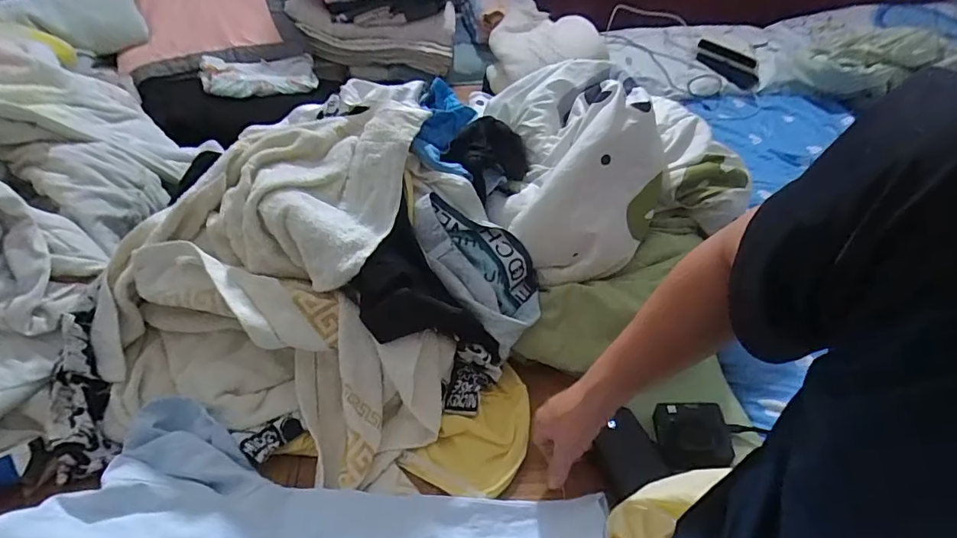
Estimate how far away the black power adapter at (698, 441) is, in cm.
59.4
